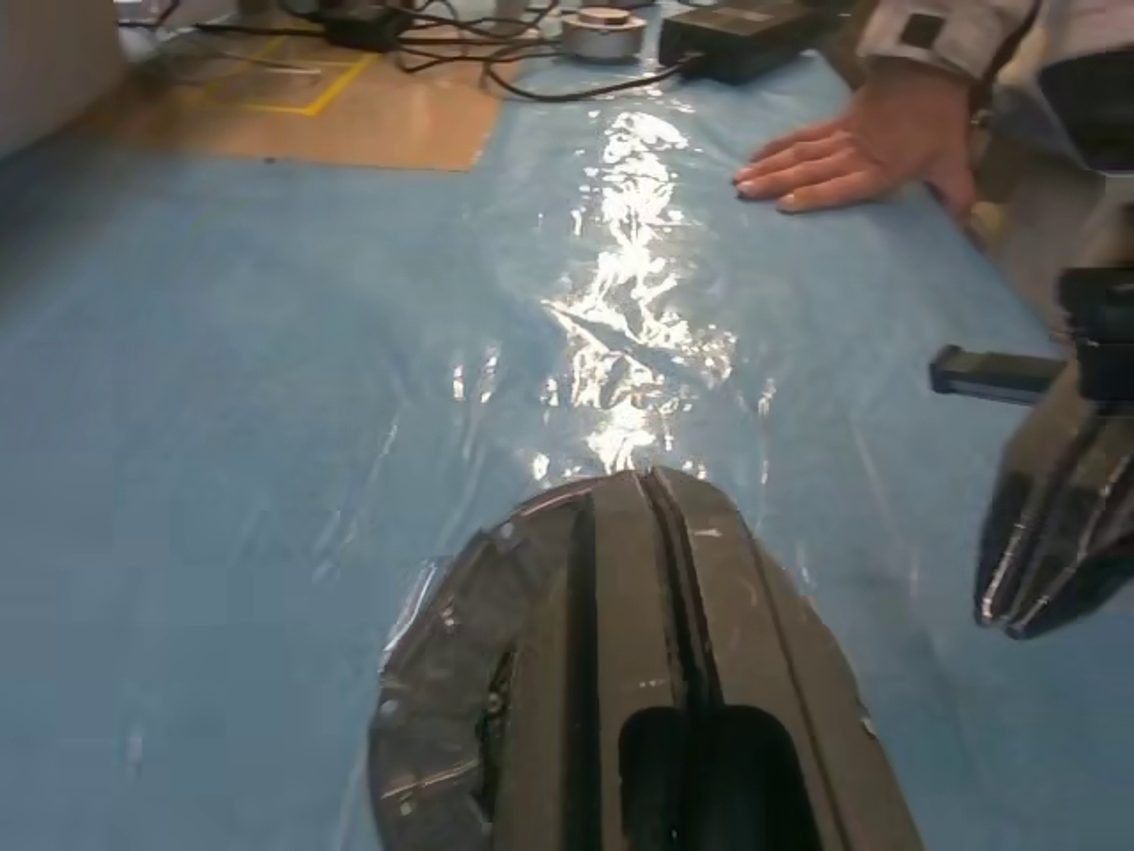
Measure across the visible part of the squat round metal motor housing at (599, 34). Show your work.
Physical size ≈ 7.9 cm
Edges: (562, 34), (644, 34)
Size in the image = 644 − 562 = 82 px
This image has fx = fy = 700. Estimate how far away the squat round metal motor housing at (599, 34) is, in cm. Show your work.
Depth = focal length × physical size / size in the image = 700 × 7.9 / 82 = 67.4 cm
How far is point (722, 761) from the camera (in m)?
0.06
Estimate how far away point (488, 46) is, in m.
0.70
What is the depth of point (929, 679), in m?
0.21
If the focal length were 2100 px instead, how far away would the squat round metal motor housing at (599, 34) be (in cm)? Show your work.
Depth = focal length × physical size / size in the image = 2100 × 7.9 / 82 = 202.3 cm
